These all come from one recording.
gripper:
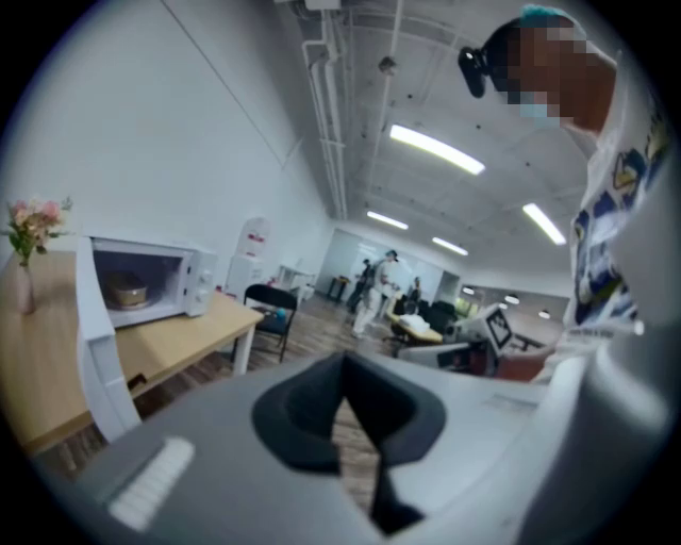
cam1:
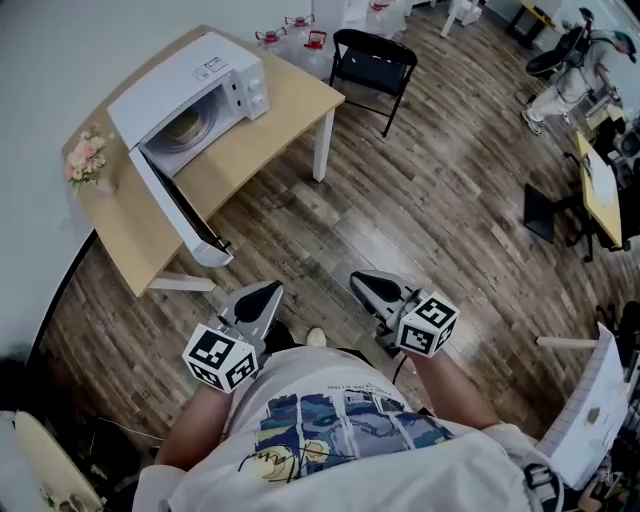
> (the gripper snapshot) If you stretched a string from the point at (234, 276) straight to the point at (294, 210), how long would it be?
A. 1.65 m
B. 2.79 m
A.
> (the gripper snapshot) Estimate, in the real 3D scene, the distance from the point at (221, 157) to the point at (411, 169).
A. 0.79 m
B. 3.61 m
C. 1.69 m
B.
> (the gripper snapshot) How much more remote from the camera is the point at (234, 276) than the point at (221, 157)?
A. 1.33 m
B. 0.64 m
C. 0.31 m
B.
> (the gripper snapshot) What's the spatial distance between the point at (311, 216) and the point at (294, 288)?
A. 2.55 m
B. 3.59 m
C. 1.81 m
C.
